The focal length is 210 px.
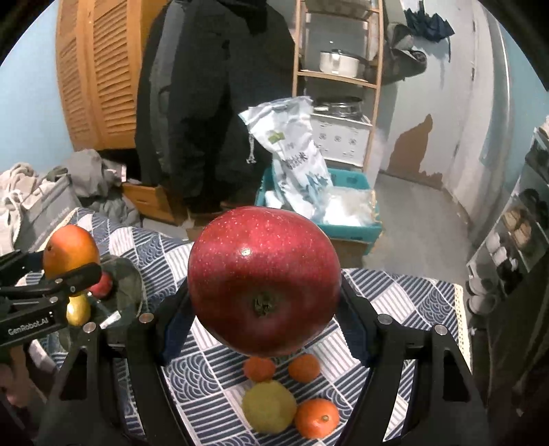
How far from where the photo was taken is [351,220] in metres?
0.543

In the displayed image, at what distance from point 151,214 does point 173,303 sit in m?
1.053

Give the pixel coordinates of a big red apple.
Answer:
(264, 285)

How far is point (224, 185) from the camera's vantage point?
73.5 cm

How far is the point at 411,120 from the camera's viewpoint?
1.126 metres

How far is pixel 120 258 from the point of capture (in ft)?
1.222

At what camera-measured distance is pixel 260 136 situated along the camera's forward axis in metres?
0.500

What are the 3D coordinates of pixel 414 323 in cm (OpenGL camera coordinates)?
(28.4, -19.3, -29.5)

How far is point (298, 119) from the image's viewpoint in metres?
0.560

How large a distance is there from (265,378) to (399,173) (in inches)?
67.66

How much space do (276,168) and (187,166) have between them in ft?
0.877

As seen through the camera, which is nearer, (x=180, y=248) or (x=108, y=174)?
(x=180, y=248)

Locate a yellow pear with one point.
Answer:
(269,407)

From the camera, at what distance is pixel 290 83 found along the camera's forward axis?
622 millimetres

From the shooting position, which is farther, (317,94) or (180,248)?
(317,94)

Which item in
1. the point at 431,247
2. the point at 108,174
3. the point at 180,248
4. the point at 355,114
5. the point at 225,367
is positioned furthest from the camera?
the point at 431,247

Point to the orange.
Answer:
[70, 250]

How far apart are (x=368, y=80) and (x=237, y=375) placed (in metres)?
0.962

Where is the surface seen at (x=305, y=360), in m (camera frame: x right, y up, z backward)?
(0.057, -0.196, -0.251)

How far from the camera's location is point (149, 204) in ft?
3.066
